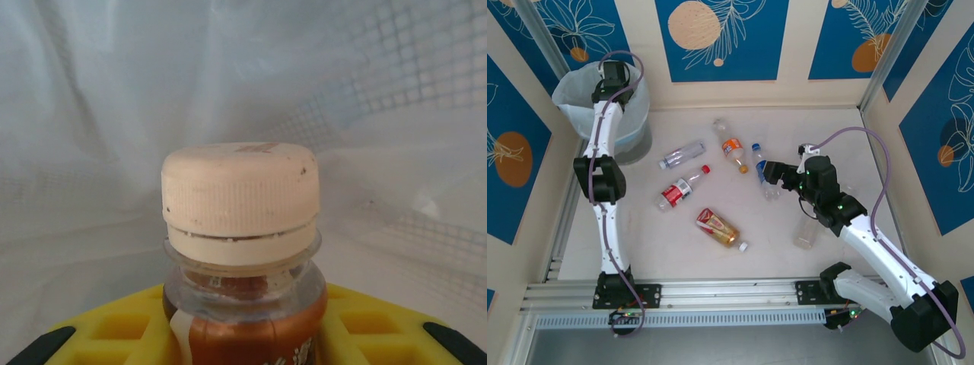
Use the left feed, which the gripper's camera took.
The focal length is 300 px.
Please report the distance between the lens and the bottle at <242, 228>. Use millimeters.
About 60 mm.
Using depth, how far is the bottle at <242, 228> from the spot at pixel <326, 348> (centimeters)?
About 3.2 cm.
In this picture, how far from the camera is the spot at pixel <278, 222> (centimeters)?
About 6.1 cm.
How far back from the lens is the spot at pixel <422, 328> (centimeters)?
About 6.1 cm.
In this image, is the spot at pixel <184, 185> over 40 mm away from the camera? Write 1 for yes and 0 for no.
1
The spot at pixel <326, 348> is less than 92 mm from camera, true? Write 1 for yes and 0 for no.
1
